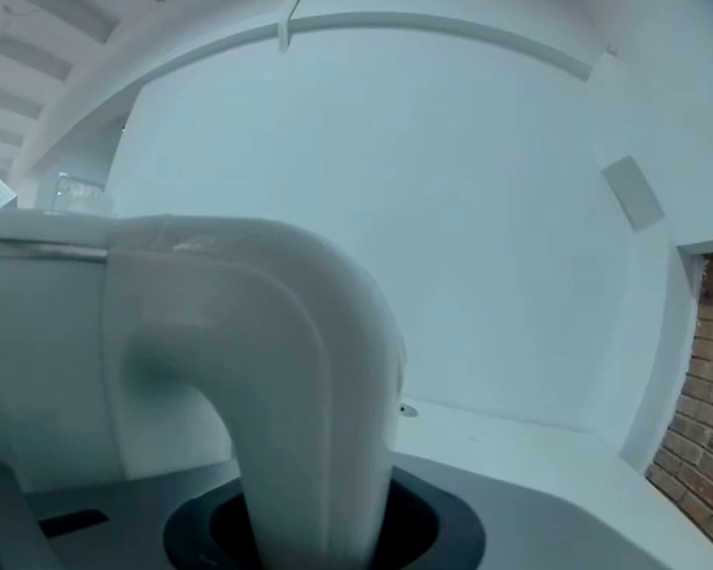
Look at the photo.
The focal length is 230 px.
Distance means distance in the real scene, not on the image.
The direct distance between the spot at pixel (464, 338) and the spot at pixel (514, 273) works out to 232 millimetres.
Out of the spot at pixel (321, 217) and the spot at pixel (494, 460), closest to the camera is the spot at pixel (494, 460).
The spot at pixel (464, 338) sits 619 millimetres from the camera.
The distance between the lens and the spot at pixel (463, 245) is 639 millimetres.
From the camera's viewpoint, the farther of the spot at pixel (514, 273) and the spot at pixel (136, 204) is the spot at pixel (136, 204).
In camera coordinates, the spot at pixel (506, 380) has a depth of 592 millimetres.
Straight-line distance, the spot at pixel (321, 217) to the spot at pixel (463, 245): 405 millimetres.
